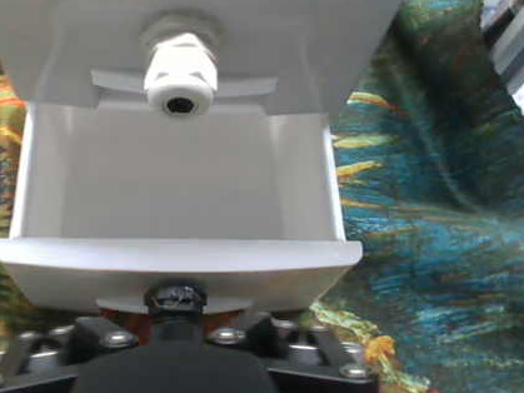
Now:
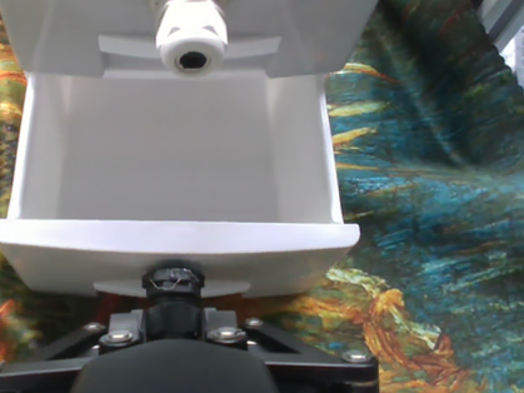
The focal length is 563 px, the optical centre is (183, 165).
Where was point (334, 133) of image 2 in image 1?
[338, 164]
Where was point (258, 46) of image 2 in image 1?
[254, 86]
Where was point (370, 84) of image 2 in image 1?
[379, 115]
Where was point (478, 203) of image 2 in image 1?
[478, 253]
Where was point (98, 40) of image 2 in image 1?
[91, 75]
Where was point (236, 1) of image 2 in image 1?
[231, 44]
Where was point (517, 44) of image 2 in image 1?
out of view
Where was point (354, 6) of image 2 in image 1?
[354, 53]
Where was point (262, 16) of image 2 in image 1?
[257, 59]
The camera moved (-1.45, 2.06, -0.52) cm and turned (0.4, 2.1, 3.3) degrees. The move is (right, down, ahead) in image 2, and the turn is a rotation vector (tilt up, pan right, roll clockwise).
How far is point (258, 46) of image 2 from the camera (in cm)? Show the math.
In image 1: (254, 86)
Lens distortion: small
Without the rotation = (254, 86) rotated by (-0.4, -2.1, -3.3) degrees = (229, 87)
Parallax in y = 87 - 46 = 41 px
Pixels from centre = 87 - 165 = -78 px
Depth = (focal length · move down - pixels from centre · move ahead) / parallax = (563 · 2.06 - (-78) · (-0.52)) / 41 = (1159.78 - 40.56) / 41 = 1119.22 / 41 = 27.3 cm
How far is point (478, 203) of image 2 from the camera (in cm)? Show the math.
In image 1: (478, 253)
Lens distortion: small
Without the rotation = (478, 253) rotated by (-0.4, -2.1, -3.3) degrees = (457, 239)
Parallax in y = 239 - 203 = 36 px
Pixels from centre = 239 - 165 = 74 px
Depth = (focal length · move down - pixels from centre · move ahead) / parallax = (563 · 2.06 - 74 · (-0.52)) / 36 = (1159.78 - (-38.48)) / 36 = 1198.26 / 36 = 33.3 cm
